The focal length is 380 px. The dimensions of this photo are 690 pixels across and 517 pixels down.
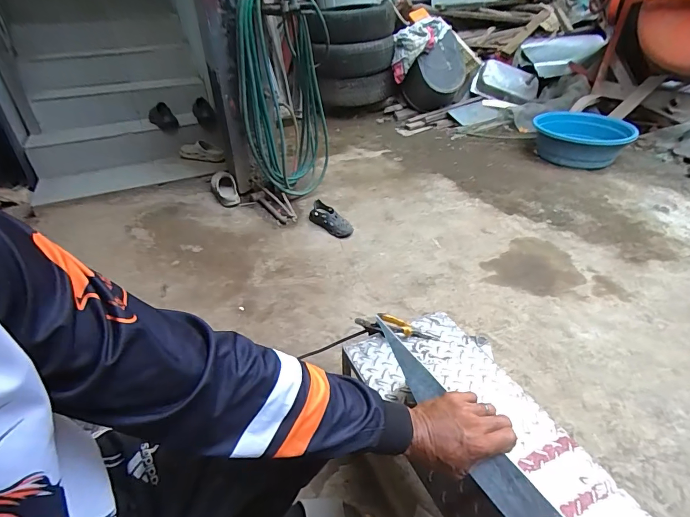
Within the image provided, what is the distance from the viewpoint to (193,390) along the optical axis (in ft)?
1.050

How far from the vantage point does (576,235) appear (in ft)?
6.387

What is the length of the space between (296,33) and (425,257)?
1315mm

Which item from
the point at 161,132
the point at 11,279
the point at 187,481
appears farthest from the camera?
the point at 161,132

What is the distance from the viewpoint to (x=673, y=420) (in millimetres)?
1114

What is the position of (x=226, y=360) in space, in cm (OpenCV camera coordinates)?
(-11.0, 9.4, 35.4)

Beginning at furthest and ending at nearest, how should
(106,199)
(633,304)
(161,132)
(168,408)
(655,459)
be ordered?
(161,132), (106,199), (633,304), (655,459), (168,408)

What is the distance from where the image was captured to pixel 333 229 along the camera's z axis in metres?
1.894

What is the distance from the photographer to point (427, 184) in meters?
2.483

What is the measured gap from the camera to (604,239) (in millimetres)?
1895

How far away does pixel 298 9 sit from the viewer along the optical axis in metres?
1.611

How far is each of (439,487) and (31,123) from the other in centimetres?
267.8

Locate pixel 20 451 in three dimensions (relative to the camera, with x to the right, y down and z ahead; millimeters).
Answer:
(-197, 117, 232)

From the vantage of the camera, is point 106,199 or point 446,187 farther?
point 446,187

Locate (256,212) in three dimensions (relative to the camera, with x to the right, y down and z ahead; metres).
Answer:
(-0.469, -0.245, 2.020)

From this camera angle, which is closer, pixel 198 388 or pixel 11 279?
pixel 11 279

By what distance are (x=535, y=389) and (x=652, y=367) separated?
0.438 m

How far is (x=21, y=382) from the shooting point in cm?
22.4

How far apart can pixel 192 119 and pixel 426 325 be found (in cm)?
207.5

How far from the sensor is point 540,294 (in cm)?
158.3

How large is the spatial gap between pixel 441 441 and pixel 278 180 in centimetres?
179.3

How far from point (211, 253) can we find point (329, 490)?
1.150m

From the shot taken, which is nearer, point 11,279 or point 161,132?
point 11,279
